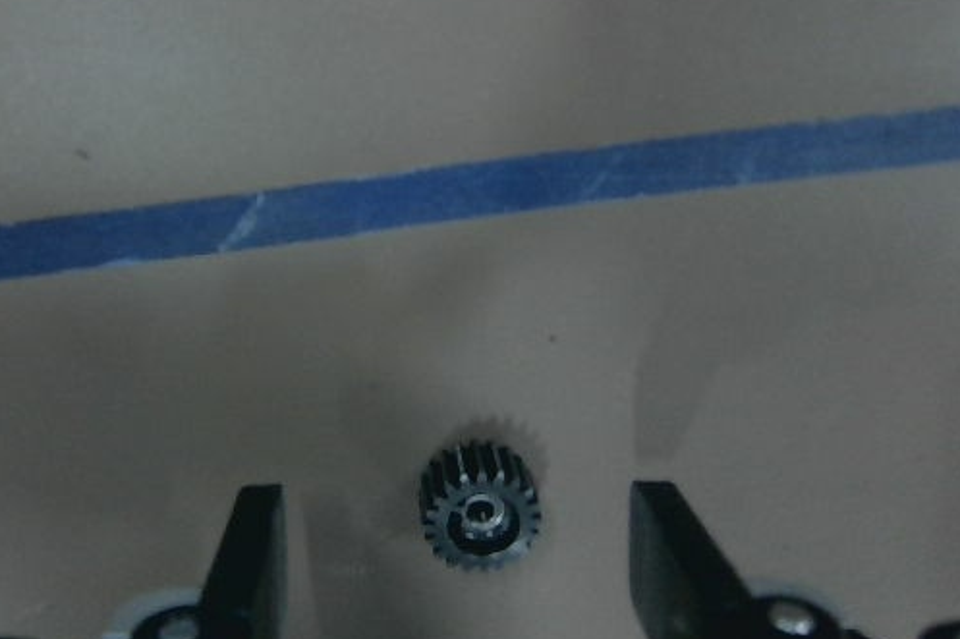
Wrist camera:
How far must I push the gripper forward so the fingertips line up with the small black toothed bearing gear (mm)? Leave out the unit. 6
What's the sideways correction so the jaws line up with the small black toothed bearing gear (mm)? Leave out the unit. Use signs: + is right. 5
